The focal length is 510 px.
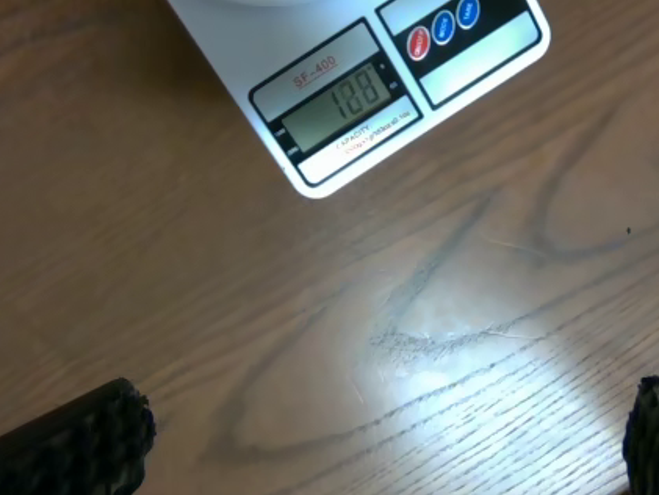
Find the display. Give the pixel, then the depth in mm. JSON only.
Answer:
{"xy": [345, 101], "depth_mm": 248}

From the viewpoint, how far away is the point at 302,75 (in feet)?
0.800

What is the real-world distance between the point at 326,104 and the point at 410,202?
0.068 metres

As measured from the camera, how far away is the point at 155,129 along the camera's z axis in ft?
0.893

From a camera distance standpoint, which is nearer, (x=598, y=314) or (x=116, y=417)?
(x=116, y=417)

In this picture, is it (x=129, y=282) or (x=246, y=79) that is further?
(x=129, y=282)

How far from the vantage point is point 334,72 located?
9.60 inches

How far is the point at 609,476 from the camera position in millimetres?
284

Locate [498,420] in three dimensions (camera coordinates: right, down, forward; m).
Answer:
(0.097, 0.099, 0.283)

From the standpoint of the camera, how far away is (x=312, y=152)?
0.829 ft

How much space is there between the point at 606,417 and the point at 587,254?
9.8 cm

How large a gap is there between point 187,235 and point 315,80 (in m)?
0.105

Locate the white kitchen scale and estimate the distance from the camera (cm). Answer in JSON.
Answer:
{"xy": [390, 83], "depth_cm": 24.6}

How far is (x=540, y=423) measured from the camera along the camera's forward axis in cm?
28.2

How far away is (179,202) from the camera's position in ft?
0.907

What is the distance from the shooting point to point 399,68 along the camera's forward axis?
24.4cm

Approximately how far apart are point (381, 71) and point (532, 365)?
18.1 centimetres

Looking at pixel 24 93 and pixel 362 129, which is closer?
pixel 362 129

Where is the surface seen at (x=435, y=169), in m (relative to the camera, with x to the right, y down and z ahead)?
(0.057, -0.042, 0.267)
